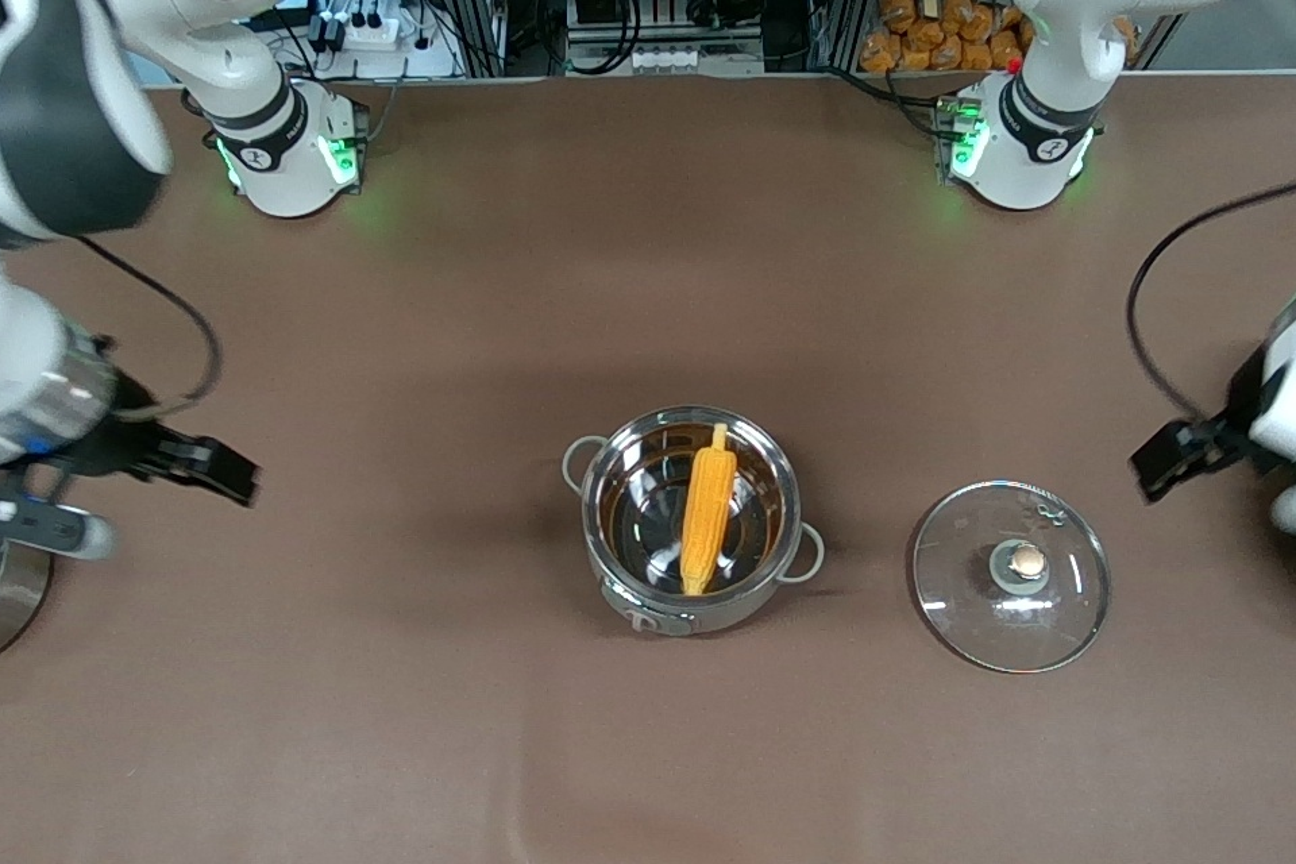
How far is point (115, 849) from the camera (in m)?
0.991
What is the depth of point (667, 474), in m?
1.095
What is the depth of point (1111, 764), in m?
0.997
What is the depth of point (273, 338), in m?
1.210
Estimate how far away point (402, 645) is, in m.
1.061
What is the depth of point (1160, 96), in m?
1.323
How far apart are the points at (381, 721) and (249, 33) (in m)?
0.830
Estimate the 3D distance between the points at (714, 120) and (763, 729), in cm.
87.0
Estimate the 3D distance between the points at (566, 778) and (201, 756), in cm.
42.2
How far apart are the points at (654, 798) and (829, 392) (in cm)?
55.4
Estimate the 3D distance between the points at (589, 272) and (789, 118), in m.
0.392
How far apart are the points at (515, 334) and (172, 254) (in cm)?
51.0
